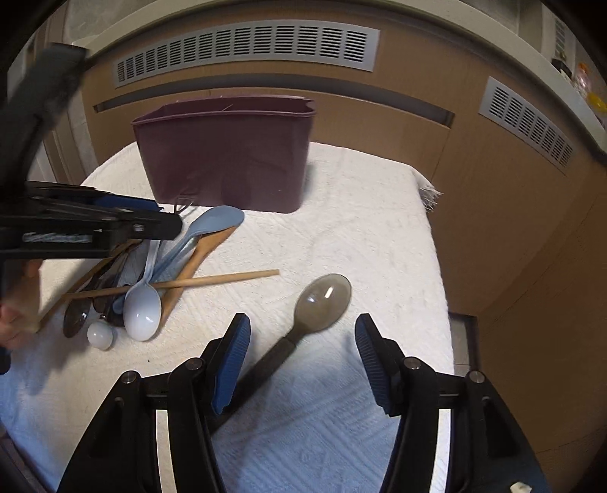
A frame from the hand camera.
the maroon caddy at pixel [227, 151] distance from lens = 184 millimeters
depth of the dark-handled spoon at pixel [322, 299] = 153 millimeters
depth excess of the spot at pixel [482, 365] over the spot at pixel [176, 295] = 389 millimeters
